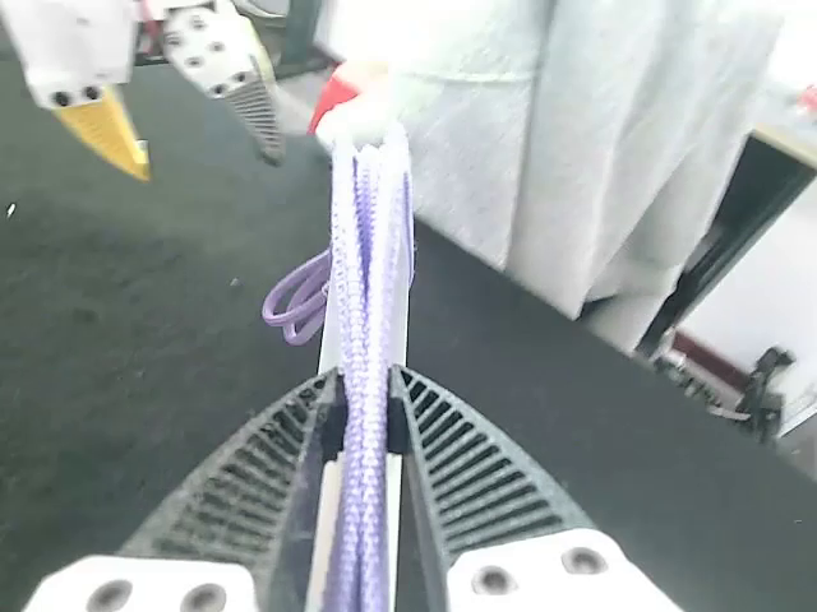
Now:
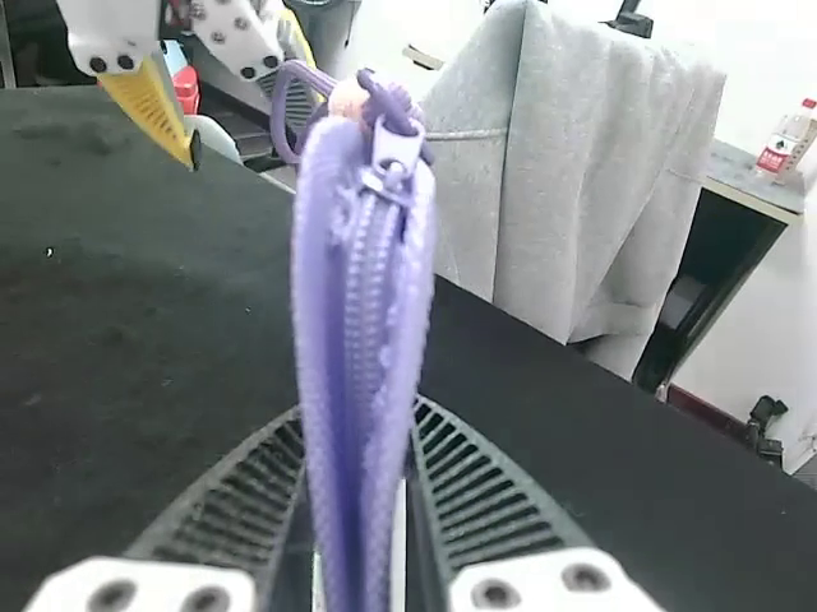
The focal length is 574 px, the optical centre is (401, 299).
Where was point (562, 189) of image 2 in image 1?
[594, 145]
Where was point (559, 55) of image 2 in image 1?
out of view
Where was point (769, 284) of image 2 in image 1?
[792, 232]
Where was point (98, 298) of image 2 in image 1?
[65, 267]
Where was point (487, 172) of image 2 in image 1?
[510, 124]
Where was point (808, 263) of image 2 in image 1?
out of view
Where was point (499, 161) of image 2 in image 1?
[526, 111]
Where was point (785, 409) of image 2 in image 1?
[792, 361]
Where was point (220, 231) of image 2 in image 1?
[206, 181]
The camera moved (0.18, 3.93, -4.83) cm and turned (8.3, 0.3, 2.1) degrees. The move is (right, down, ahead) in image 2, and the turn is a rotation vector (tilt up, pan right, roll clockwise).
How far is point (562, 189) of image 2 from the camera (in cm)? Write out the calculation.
Same point in image 1: (594, 145)
Lens distortion: small
With the camera's turn undone = (594, 145) rotated by (-8.3, -0.3, -2.1) degrees = (581, 225)
Shift in y = 225 - 189 = 36 px
Pixels from centre = 225 - 299 = -74 px
Depth = (focal length * move down - pixels from centre * move ahead) / shift = (574 * 3.93 - (-74) * (-4.83)) / 36 = (2255.82 - 357.42) / 36 = 1898.4 / 36 = 52.7 cm
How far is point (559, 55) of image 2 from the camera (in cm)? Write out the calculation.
Same point in image 1: out of view, so can't triangulate
Estimated depth: about 46.3 cm
